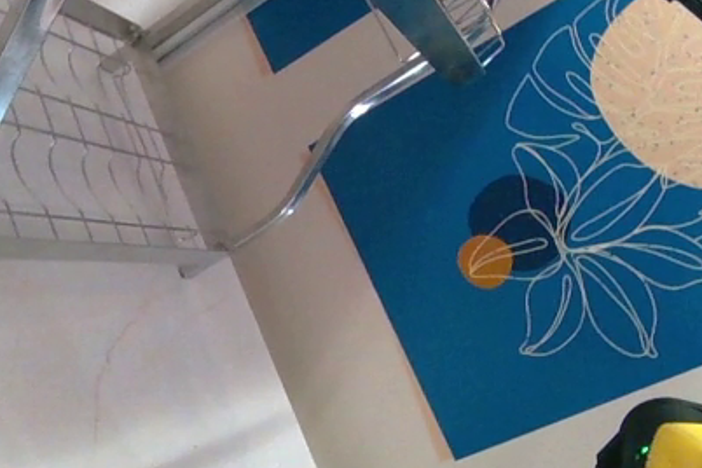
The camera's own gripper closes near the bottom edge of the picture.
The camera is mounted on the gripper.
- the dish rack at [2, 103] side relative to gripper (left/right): left
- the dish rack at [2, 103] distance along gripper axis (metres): 0.260
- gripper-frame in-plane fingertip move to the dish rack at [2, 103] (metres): 0.146 to the left, 0.030 down
